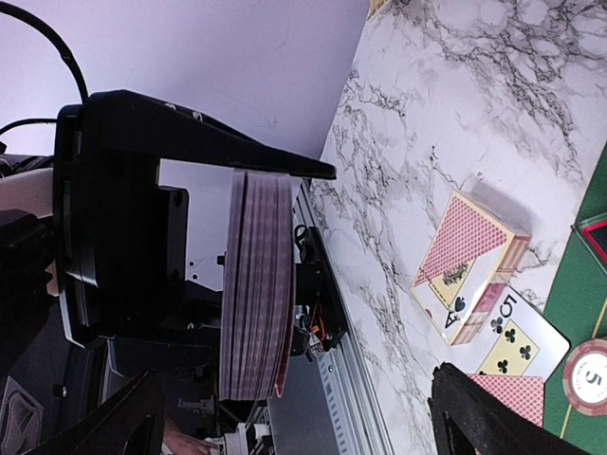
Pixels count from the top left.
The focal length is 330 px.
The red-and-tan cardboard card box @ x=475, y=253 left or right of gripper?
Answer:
right
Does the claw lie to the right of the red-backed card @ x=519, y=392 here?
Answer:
no
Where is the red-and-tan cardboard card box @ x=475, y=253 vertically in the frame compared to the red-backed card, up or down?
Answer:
up
